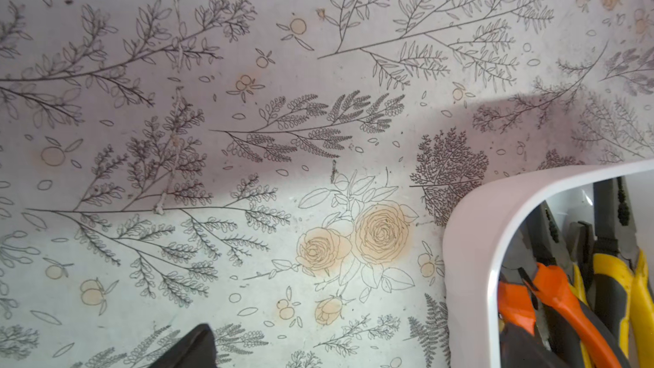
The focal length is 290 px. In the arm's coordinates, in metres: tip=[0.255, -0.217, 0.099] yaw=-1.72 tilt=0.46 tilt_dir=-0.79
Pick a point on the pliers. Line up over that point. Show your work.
Pliers: at (623, 295)
Going straight down, the gripper lands at: (327, 241)
Error right in the picture ~ 0.177 m
Error up in the picture ~ -0.031 m
Picture right, in the arm's axes = (cos(yaw), sin(yaw)) = (cos(-1.72), sin(-1.72)) = (-0.149, -0.989)
Picture up, in the arm's axes = (-sin(yaw), cos(yaw)) = (0.989, -0.149)
Move = error right * picture right + error up * picture up = 0.177 * (-0.149, -0.989) + (-0.031) * (0.989, -0.149) = (-0.057, -0.170) m
New position = tip + move = (0.255, -0.217) + (-0.057, -0.170) = (0.198, -0.387) m
Length of the move = sqrt((-0.057)**2 + (-0.170)**2) = 0.179 m
Lined up already (within 0.02 m)? 0.179 >= 0.02, so no
